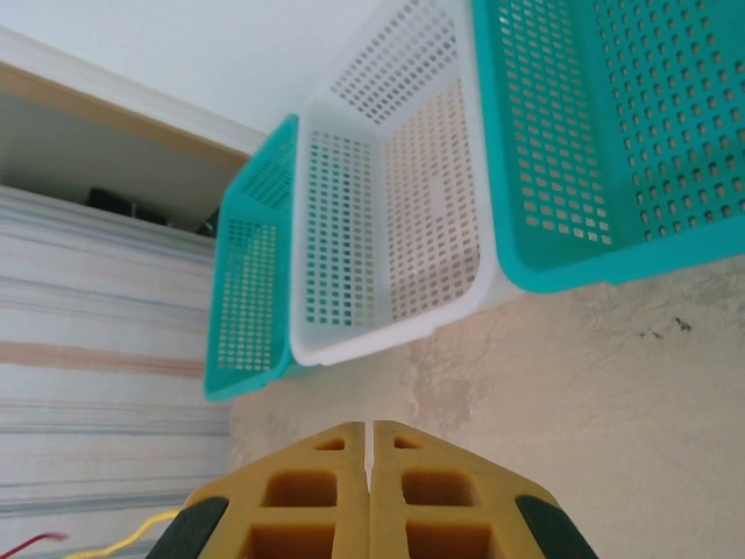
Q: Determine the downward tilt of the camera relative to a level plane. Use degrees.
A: 35
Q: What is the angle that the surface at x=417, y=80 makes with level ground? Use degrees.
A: 73
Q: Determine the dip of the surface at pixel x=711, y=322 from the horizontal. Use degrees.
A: 0
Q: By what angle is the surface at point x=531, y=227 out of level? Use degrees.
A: 78
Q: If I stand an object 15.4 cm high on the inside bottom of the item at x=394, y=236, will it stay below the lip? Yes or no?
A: no
